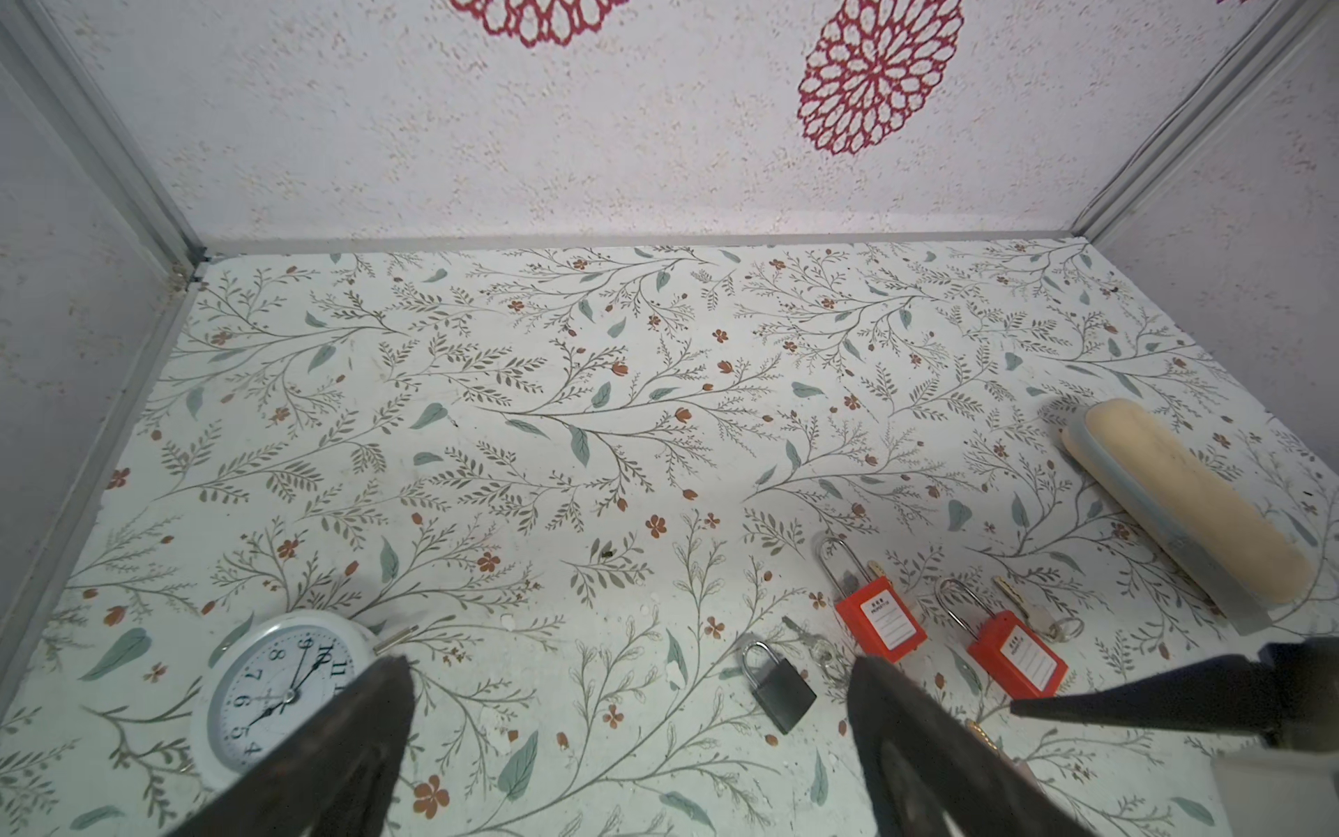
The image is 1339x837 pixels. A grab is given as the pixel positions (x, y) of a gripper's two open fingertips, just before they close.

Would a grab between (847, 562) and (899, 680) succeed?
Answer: No

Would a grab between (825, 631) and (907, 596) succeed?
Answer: Yes

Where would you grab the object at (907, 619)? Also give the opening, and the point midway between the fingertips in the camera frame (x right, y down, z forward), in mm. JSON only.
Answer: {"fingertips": [[837, 651], [902, 587]], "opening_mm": 78, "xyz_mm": [177, 139, 340]}

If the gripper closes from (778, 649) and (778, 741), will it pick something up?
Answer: No

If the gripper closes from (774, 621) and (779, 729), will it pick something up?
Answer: No

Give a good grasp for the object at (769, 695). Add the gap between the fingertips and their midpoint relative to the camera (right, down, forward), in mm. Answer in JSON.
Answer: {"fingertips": [[743, 711], [796, 652]], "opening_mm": 53, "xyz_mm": [94, 167, 312]}

